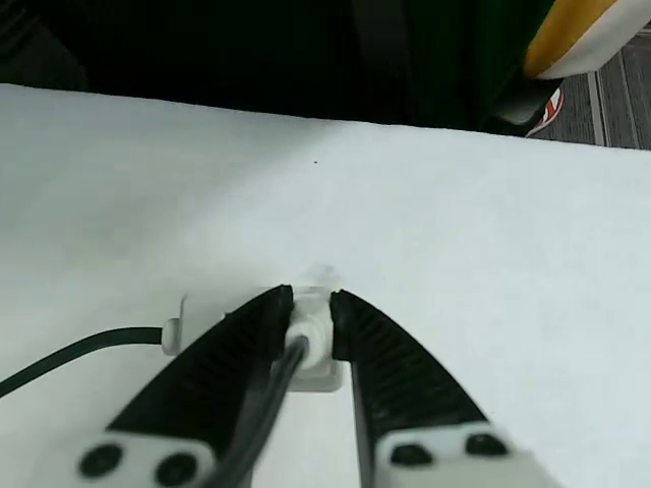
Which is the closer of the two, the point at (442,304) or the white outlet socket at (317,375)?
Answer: The white outlet socket at (317,375)
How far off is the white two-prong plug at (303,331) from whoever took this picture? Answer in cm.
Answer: Roughly 12.1 centimeters
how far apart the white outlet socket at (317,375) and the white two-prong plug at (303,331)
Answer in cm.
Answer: Roughly 1.4 centimeters
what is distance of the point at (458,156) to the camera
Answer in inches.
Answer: Roughly 11.4 inches
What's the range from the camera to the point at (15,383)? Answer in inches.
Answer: Roughly 9.5 inches
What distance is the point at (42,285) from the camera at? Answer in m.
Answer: Roughly 0.274 meters
